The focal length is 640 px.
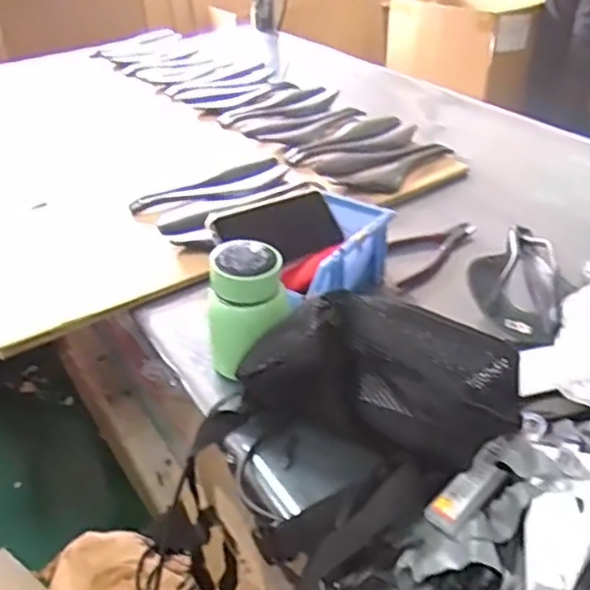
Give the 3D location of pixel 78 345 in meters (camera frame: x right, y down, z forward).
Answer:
(-0.603, 0.140, 1.785)

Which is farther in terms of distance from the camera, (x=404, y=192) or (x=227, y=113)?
(x=227, y=113)

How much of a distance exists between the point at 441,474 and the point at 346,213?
1.268 feet

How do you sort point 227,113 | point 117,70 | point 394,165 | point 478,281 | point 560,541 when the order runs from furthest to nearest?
point 117,70 → point 227,113 → point 394,165 → point 478,281 → point 560,541

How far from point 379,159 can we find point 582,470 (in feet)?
2.068

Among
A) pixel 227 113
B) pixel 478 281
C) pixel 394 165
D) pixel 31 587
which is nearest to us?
pixel 478 281

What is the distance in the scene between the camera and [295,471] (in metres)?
0.527

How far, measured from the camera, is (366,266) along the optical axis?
0.729 meters

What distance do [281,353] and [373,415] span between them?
0.283 feet

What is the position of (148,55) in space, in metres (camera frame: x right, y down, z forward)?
(-0.363, -0.593, 1.577)

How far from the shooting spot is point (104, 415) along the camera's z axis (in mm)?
1608

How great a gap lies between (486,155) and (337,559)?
80.5 centimetres

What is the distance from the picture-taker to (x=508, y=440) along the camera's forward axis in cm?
51.8

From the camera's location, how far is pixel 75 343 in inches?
70.57

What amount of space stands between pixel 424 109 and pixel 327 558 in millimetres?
909

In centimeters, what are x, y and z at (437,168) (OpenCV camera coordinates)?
(21.7, -19.2, 97.4)

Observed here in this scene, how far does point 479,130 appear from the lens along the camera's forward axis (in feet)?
3.652

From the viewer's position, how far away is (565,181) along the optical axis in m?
1.035

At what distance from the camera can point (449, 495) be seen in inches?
19.02

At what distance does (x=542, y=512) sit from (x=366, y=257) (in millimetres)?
344

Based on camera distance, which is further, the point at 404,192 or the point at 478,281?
the point at 404,192

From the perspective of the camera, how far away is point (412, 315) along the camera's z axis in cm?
53.4

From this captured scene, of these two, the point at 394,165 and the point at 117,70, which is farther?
the point at 117,70
